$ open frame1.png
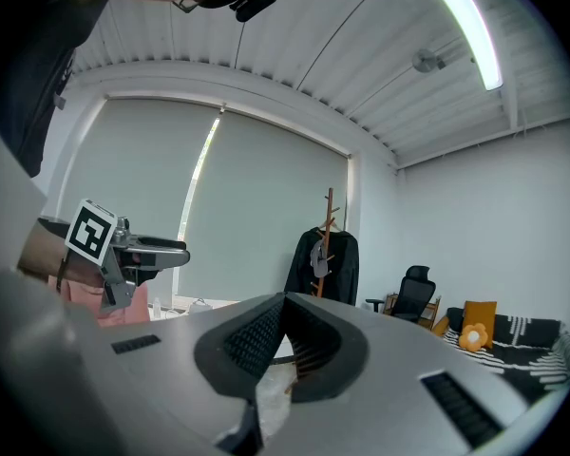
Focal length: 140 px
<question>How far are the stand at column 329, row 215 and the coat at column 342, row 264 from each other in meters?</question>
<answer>0.41</answer>
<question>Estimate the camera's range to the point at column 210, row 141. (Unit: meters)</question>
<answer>1.33</answer>
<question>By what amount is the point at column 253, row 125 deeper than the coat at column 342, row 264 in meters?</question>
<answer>0.49</answer>
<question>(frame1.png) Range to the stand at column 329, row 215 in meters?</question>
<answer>1.16</answer>
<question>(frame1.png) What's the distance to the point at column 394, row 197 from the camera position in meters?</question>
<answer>2.09</answer>
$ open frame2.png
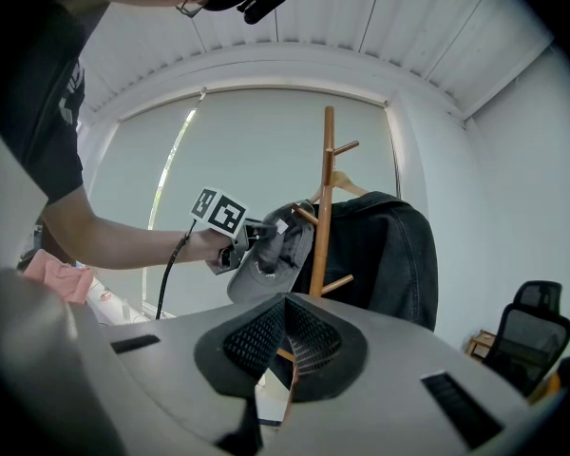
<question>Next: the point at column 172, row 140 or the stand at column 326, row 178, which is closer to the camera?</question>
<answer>stand at column 326, row 178</answer>
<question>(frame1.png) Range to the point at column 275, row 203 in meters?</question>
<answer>1.55</answer>
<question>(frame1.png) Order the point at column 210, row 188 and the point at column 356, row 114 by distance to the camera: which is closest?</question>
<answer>point at column 210, row 188</answer>
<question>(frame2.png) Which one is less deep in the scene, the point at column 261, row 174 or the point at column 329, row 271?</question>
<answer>point at column 329, row 271</answer>
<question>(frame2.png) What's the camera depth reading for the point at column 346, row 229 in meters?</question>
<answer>0.34</answer>
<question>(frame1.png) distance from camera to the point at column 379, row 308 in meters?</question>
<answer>1.72</answer>
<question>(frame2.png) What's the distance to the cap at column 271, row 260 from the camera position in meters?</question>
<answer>0.36</answer>
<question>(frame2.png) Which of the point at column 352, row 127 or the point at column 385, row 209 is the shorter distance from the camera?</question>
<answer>point at column 385, row 209</answer>
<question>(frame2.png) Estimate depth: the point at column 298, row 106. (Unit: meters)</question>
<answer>1.02</answer>
